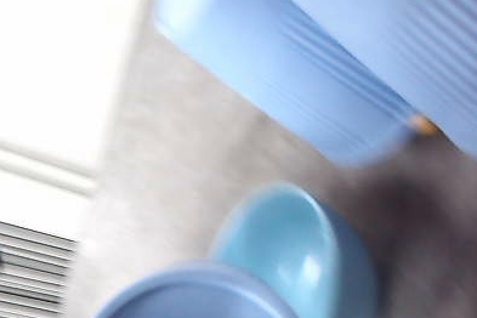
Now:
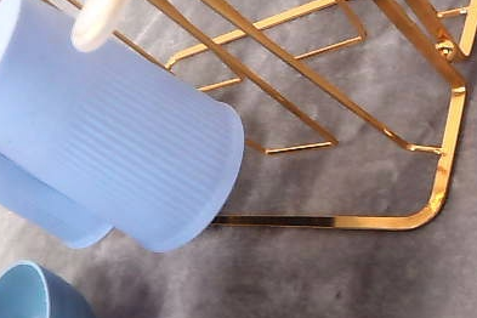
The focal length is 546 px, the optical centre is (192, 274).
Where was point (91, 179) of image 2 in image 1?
[451, 48]
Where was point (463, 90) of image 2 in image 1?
out of view
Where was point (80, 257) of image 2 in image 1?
[320, 177]
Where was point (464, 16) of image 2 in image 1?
out of view
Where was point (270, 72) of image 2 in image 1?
out of view
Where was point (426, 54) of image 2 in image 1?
out of view
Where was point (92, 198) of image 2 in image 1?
[437, 80]
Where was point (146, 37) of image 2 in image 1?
out of view
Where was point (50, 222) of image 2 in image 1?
[322, 129]
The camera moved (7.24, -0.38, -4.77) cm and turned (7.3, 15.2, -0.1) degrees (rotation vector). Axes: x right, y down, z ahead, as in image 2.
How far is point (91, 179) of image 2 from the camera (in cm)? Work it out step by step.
Same point in image 1: (451, 48)
Lens distortion: small
Without the rotation = (451, 48) rotated by (-7.3, -15.2, 0.1) degrees = (284, 141)
Disparity in x = 284 - 91 = 193 px
Pixels from centre = 284 - 192 = 92 px
Depth = (focal length * move right - pixels from centre * move ahead) / disparity = (546 * 7.24 - 92 * (-4.77)) / 193 = (3953.04 - (-438.84)) / 193 = 4391.88 / 193 = 22.8 cm
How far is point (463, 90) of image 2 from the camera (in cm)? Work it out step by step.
Same point in image 1: out of view, so can't triangulate
Estimated depth ~ 21.8 cm
